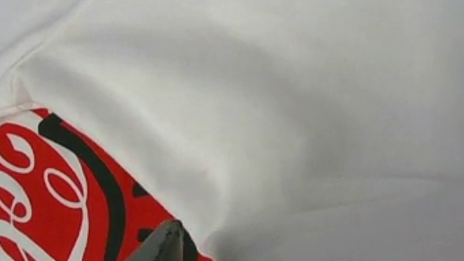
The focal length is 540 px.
forward gripper travel left to the white t-shirt near [336, 40] = 7cm.
the white t-shirt near [336, 40] L/R of the fingertips = Right.
